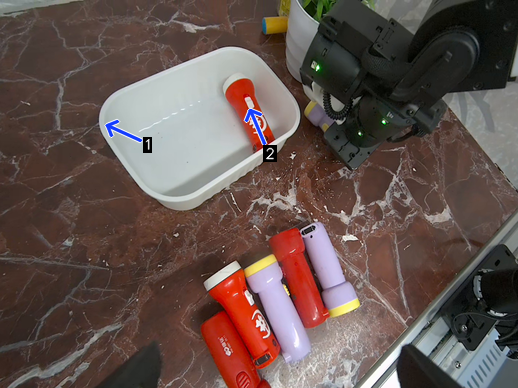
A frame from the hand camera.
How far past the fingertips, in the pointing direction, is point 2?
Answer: ~14 inches
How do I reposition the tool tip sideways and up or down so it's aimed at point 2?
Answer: left by 2 inches and up by 2 inches
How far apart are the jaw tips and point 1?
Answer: ~13 inches
